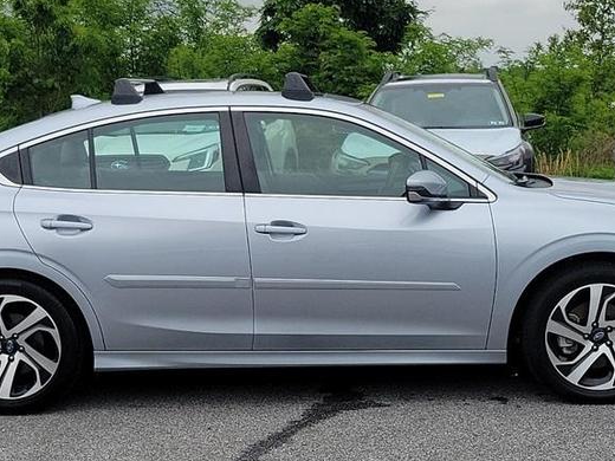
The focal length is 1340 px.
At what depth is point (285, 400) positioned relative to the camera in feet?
23.1

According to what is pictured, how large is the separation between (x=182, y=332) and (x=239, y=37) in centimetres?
2180

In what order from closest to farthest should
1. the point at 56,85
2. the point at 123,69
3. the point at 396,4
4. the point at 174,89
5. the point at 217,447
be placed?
1. the point at 217,447
2. the point at 174,89
3. the point at 56,85
4. the point at 123,69
5. the point at 396,4

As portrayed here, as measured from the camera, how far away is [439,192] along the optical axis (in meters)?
6.69

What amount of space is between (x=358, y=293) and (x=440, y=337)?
0.48 meters

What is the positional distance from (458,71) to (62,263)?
2022 centimetres

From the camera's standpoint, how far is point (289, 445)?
6107mm

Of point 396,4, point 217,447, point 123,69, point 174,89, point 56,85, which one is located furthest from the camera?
point 396,4

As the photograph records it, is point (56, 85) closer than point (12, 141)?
No

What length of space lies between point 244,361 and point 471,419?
3.95 ft

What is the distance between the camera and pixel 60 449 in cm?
612

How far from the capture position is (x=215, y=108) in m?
7.05

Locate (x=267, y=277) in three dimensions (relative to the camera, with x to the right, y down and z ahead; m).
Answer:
(-0.20, 0.24, 6.75)

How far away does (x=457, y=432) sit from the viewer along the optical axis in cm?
626

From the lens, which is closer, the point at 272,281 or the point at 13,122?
the point at 272,281

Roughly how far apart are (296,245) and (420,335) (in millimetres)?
780

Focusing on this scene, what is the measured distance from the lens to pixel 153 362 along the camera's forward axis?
6.87 metres

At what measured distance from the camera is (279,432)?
20.8 feet

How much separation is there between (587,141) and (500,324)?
17646 mm

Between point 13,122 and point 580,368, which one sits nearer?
point 580,368

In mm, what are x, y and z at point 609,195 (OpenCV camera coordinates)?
(1599, -184, 7082)

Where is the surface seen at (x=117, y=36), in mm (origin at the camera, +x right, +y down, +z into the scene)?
(-3856, -3951, 27182)

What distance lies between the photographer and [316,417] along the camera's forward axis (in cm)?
662
